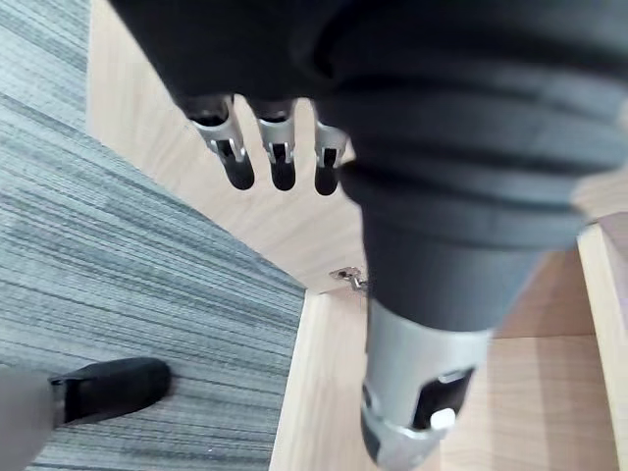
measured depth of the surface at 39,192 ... 0.398 m
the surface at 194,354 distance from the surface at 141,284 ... 0.133 m
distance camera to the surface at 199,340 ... 0.464 m
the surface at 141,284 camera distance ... 0.438 m
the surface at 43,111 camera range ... 0.424 m
